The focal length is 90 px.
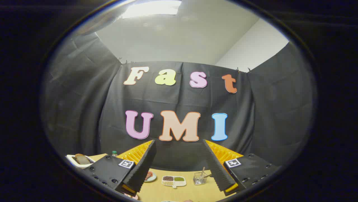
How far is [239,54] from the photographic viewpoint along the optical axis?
3.780 ft

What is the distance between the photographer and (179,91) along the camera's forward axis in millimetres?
837

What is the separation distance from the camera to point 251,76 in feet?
2.752

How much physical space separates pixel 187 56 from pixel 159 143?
1974mm

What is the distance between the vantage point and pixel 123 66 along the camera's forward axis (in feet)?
3.431

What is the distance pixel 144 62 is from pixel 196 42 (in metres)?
1.153

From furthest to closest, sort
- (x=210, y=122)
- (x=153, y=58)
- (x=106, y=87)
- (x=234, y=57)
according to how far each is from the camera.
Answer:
(x=153, y=58) > (x=234, y=57) > (x=106, y=87) > (x=210, y=122)

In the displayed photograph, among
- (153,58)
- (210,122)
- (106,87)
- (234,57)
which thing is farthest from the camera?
(153,58)

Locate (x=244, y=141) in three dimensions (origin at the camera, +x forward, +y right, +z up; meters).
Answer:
(0.627, 0.586, -0.394)

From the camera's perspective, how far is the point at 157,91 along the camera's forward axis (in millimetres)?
857

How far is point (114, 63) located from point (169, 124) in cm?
127.1

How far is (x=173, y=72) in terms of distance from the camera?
93.1 cm

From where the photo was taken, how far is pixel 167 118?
0.754m

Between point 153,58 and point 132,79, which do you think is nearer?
point 132,79

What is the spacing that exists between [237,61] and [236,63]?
54mm

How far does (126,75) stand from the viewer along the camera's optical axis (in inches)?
38.60

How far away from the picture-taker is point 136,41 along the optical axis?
1.240m

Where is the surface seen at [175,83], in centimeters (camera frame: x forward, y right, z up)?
(87.5, -5.5, 22.9)

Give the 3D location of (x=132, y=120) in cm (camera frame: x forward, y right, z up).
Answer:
(76.5, -46.7, -17.2)

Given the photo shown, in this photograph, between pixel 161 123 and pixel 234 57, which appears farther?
pixel 234 57

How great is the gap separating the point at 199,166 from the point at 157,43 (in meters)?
2.275

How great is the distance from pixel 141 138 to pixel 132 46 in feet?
6.537

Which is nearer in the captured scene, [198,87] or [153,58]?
[198,87]
